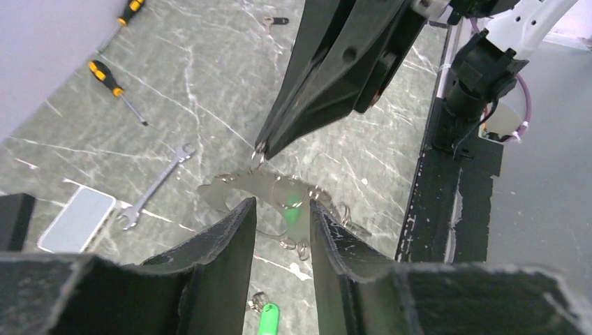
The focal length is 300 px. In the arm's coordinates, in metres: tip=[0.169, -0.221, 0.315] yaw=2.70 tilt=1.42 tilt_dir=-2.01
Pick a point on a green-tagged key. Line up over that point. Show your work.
Green-tagged key: pixel (270, 313)
Spot straight below the gripper: (298, 294)
Gap right in the picture: about -0.036 m
Gap up in the picture: about -0.025 m
Picture right, in the arm's axes = (cos(yaw), sin(yaw)) = (cos(2.70), sin(2.70)) = (-0.904, 0.427)
Picture up, in the arm's axes = (-sin(yaw), cos(yaw)) = (-0.427, -0.904)
Move = gap right * picture right + gap up * picture up = -0.036 * (-0.904, 0.427) + (-0.025) * (-0.427, -0.904) = (0.043, 0.007) m
Goal = tip + move = (0.169, -0.221) + (0.043, 0.007) = (0.212, -0.214) m
Length of the move = sqrt(0.043^2 + 0.007^2) = 0.044 m
Lined up before the move (within 0.02 m)? 0.044 >= 0.02, so no
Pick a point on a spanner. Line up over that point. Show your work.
Spanner: pixel (183, 153)
Spot straight below the gripper: (298, 294)
Gap right in the picture: about -0.197 m
Gap up in the picture: about 0.224 m
Picture right, in the arm's axes = (cos(yaw), sin(yaw)) = (cos(2.70), sin(2.70)) = (-0.904, 0.427)
Picture up, in the arm's axes = (-sin(yaw), cos(yaw)) = (-0.427, -0.904)
Move = gap right * picture right + gap up * picture up = -0.197 * (-0.904, 0.427) + 0.224 * (-0.427, -0.904) = (0.082, -0.287) m
Goal = tip + move = (0.169, -0.221) + (0.082, -0.287) = (0.251, -0.508) m
Length of the move = sqrt(0.082^2 + (-0.287)^2) = 0.298 m
Lined up before the move (within 0.02 m)? 0.298 >= 0.02, so no
